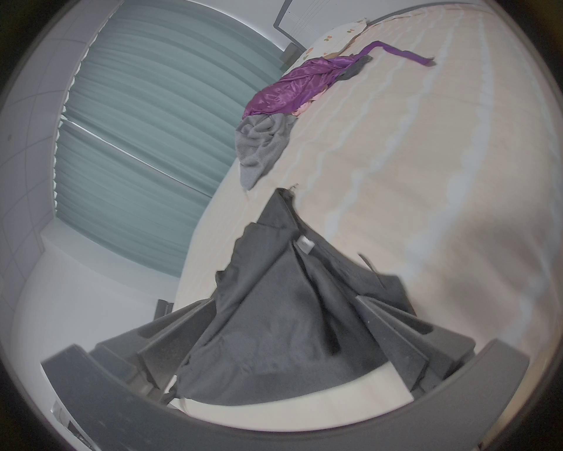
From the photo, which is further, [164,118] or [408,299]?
[164,118]

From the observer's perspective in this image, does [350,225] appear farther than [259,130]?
No

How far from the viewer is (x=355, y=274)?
10.3cm

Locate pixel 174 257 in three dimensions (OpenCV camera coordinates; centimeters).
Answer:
(-160.4, 48.0, 197.2)

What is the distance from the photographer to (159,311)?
5.420ft

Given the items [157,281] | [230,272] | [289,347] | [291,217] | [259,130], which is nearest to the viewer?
[289,347]

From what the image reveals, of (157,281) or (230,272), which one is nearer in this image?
(230,272)

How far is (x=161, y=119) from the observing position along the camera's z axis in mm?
1029

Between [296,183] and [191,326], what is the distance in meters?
0.210

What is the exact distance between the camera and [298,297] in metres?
0.120

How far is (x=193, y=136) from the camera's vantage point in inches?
48.60

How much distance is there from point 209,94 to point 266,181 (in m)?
1.471

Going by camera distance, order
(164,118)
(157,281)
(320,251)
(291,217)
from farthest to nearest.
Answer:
(157,281) > (164,118) > (291,217) > (320,251)

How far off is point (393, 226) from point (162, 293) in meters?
2.770

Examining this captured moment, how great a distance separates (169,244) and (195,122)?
62.81 inches

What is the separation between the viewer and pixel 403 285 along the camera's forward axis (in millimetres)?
75

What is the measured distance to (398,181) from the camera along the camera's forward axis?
3.99 inches

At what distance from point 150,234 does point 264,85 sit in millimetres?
2224

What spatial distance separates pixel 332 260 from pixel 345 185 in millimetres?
78

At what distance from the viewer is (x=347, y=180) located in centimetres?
14.6

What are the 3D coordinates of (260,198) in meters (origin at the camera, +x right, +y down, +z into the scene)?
(-0.043, -0.057, 0.314)

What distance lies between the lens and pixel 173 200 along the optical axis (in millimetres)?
1530

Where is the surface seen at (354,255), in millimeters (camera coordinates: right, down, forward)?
(58, 23, 110)
